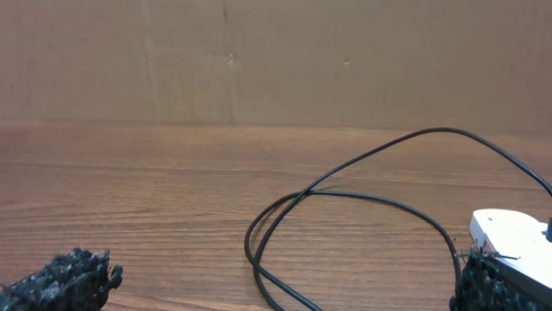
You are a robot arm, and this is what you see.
Prompt: Depth reading at the spot at [321, 232], in millimeters? Tell me briefly.
Response: Its depth is about 394mm.

Prompt: which is nearer, the spot at [38, 134] or the spot at [47, 201]
Tell me briefly.
Response: The spot at [47, 201] is closer.

Prompt: Is the spot at [56, 6] nearer the camera than the spot at [197, 281] is? Write 1 for yes and 0 for no.
Response: 0

Prompt: Are the camera and the spot at [304, 210] separated by more than 300mm? Write 1 for yes and 0 for no.
Response: 1

Prompt: Distance from the spot at [47, 201] to the spot at [38, 134], in millimeters? Tell me briefly.
Response: roughly 246mm

Prompt: Give me the depth of the spot at [354, 130]. Use millimeters. Tell me briefly.
Response: Looks like 623mm.

